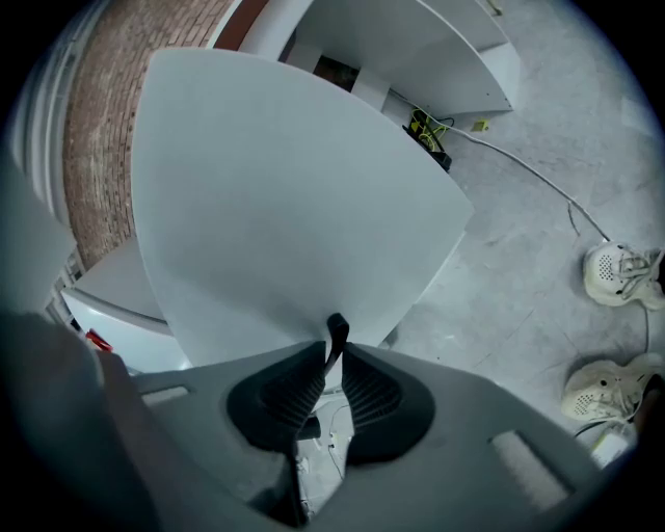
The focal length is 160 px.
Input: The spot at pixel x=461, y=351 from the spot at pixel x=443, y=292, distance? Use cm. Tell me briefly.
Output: Around 20.6 cm, point to point.
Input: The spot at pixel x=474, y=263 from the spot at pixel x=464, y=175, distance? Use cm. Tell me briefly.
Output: Around 33.1 cm, point to point.
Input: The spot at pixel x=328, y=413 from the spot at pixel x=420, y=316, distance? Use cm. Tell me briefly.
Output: Around 118.7 cm, point to point.
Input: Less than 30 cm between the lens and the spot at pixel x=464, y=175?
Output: Nope.
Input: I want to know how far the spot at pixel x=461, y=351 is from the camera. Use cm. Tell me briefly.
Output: Depth: 37.0 cm.
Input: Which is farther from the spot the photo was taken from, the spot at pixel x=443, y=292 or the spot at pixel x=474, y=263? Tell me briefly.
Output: The spot at pixel x=443, y=292 is further.
